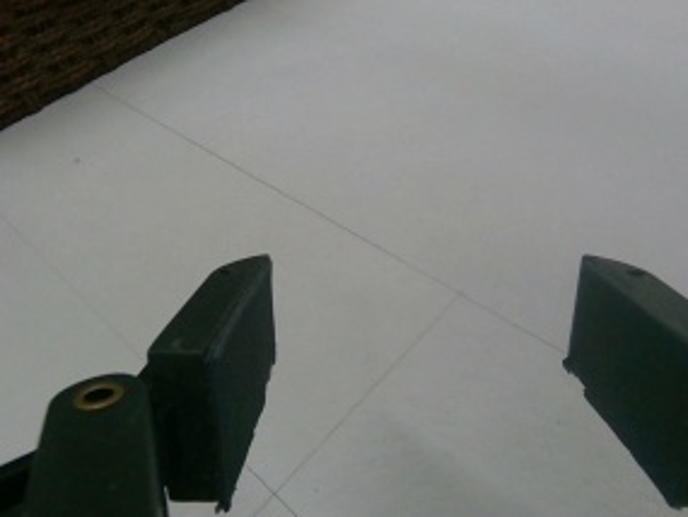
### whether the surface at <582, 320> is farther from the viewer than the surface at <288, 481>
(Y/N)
N

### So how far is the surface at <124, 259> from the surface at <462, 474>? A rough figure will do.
17 cm

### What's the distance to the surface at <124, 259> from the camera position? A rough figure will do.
23 cm

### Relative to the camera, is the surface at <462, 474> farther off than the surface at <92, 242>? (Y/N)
N

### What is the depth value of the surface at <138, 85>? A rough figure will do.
33 cm

